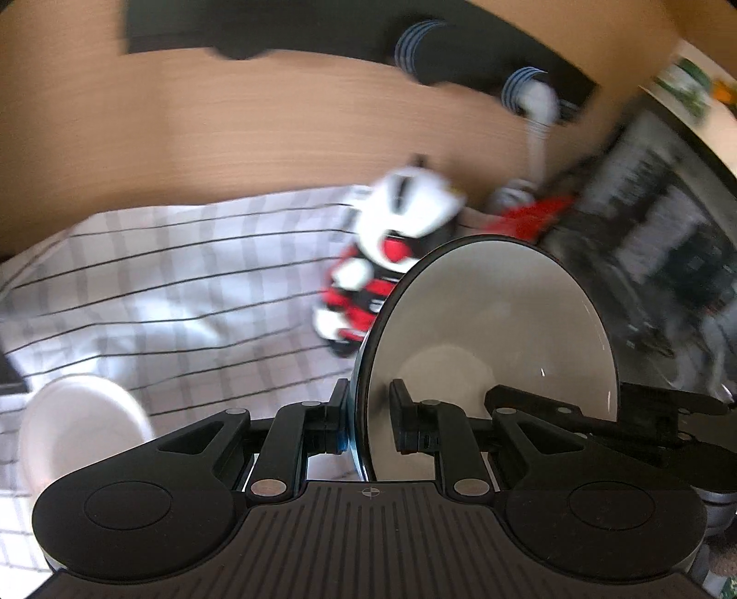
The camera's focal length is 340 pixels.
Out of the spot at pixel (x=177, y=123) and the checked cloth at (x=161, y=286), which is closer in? The spot at pixel (x=177, y=123).
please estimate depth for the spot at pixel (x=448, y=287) 15.7 centimetres.
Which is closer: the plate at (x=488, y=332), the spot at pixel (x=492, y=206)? The plate at (x=488, y=332).
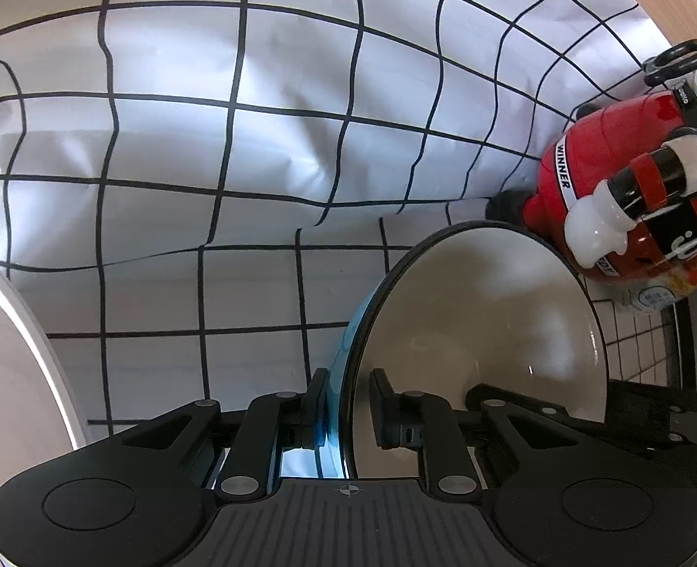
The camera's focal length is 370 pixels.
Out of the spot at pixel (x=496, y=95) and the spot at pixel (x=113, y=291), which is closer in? The spot at pixel (x=113, y=291).
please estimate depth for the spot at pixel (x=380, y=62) 14.4 centimetres.
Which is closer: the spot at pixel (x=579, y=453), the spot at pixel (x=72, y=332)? The spot at pixel (x=579, y=453).
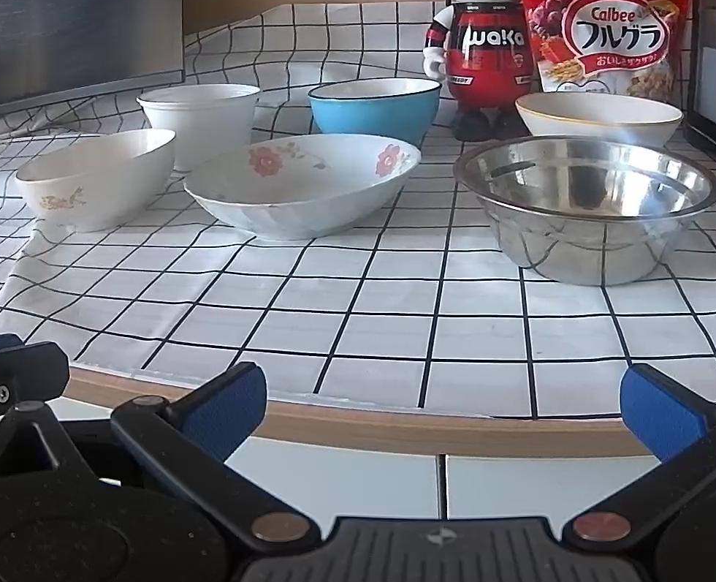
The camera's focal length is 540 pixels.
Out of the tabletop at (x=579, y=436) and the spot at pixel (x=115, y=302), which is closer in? The tabletop at (x=579, y=436).
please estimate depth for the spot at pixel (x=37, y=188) 39.0 centimetres.
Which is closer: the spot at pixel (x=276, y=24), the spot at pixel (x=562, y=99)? The spot at pixel (x=562, y=99).
